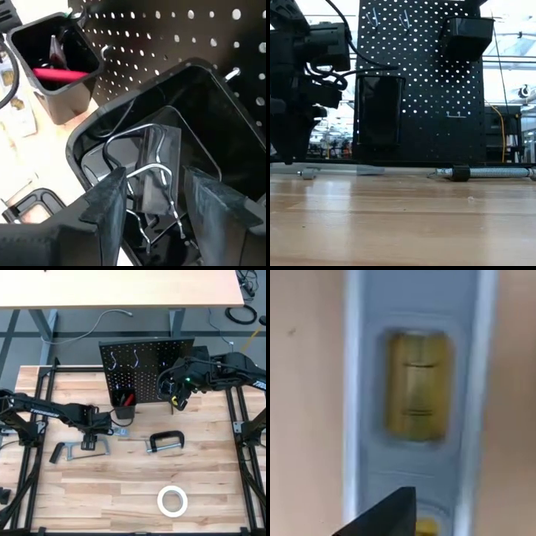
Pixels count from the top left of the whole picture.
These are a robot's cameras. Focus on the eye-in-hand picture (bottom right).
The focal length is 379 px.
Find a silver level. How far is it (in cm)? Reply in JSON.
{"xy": [412, 401], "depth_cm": 11.2}
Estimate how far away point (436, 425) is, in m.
0.11
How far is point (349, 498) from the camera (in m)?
0.12
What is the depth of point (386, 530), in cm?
7.6
